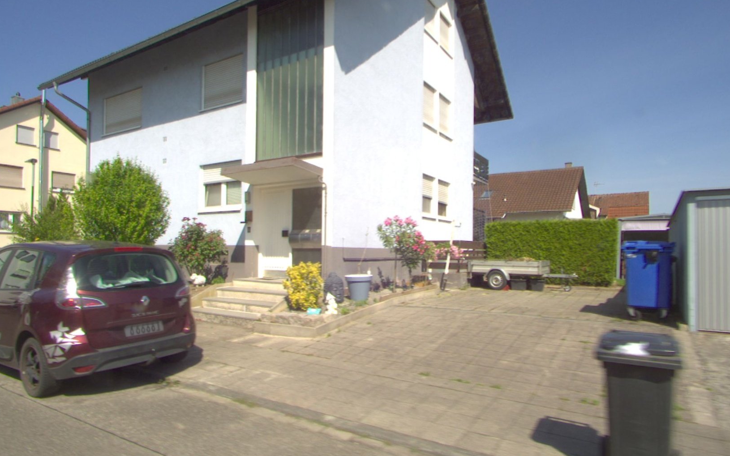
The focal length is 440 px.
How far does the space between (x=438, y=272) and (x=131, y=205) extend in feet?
27.4

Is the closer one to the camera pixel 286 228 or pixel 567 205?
pixel 286 228

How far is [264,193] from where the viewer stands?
11.1 metres

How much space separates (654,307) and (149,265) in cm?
776

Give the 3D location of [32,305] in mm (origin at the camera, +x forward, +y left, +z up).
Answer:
(4551, 3494, -787)

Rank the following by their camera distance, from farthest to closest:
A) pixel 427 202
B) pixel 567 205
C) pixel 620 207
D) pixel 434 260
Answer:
pixel 620 207 > pixel 567 205 > pixel 427 202 > pixel 434 260

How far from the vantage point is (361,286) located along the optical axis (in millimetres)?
8981

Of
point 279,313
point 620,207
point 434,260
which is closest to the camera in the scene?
point 279,313

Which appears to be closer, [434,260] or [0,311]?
[0,311]

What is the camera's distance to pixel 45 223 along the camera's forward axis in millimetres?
13594

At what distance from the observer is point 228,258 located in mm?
12099

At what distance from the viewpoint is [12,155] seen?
27.4 m

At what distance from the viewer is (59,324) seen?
14.3 ft

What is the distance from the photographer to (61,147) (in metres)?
29.8

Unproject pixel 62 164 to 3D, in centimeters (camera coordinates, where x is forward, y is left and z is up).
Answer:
(2974, 2058, 413)

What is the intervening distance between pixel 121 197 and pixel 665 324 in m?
10.7

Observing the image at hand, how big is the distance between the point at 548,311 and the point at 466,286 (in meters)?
4.09

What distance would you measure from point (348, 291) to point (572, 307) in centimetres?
475

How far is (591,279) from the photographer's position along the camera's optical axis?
1275cm

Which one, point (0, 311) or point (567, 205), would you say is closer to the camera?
point (0, 311)

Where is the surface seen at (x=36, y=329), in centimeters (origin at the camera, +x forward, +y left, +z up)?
(441, 335, -99)

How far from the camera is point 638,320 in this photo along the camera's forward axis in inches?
290

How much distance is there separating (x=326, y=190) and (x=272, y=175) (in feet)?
4.27
